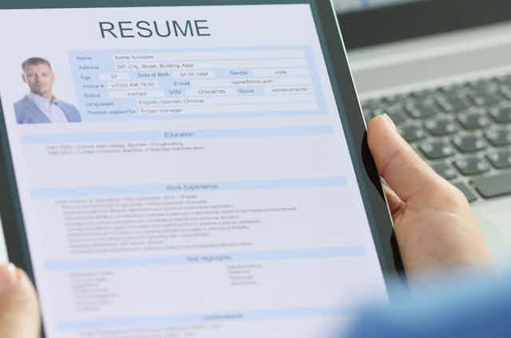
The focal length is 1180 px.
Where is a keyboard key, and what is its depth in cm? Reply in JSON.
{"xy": [472, 166], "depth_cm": 50.3}
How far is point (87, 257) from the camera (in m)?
0.39
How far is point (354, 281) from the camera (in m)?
0.40
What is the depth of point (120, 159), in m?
0.40
